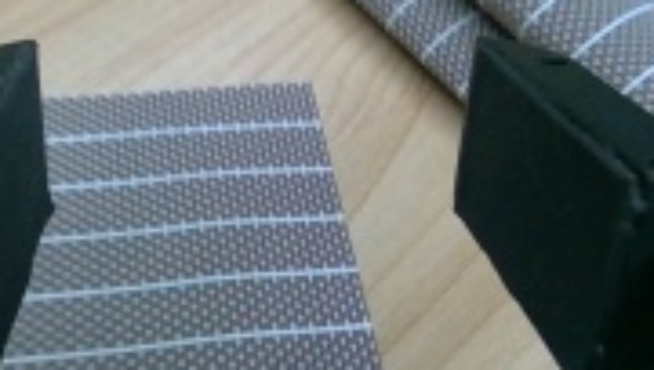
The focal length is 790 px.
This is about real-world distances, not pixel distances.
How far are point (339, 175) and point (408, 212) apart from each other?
18mm

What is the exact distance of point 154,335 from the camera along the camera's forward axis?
162 mm

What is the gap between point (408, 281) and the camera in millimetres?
184

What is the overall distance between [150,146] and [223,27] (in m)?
0.044

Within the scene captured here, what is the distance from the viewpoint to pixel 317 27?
0.218m

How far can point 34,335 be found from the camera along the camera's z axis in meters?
0.155

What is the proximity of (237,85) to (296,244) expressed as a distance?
0.153 ft

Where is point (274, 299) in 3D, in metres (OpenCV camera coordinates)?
(-0.012, 0.025, 0.173)

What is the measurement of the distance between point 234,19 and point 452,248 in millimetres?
83

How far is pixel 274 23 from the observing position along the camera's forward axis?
0.215 m

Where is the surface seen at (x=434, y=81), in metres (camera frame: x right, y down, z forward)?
(0.028, -0.028, 0.217)

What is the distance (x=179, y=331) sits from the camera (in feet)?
0.538

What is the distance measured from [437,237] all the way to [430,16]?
0.058 meters

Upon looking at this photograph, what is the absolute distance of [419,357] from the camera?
175 mm

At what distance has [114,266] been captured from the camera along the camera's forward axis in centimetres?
16.8

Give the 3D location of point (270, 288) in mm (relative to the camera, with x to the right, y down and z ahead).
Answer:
(-13, 22, 174)

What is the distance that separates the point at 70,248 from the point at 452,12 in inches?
4.38

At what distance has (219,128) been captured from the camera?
0.193 m
